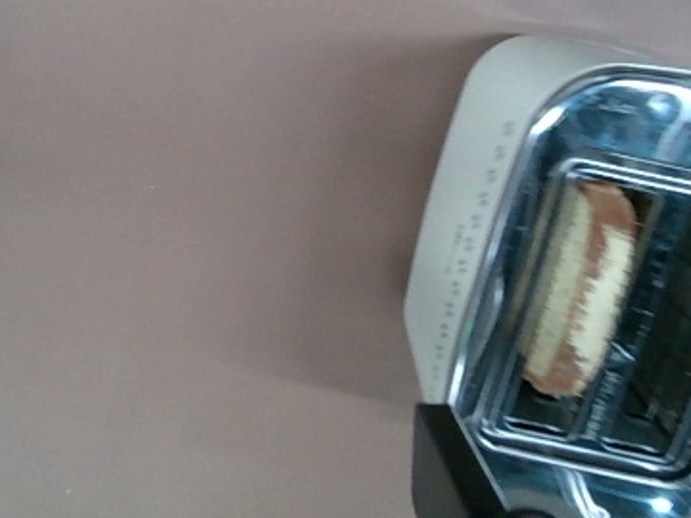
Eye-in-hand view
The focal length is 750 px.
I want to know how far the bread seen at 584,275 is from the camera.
33.3 cm.
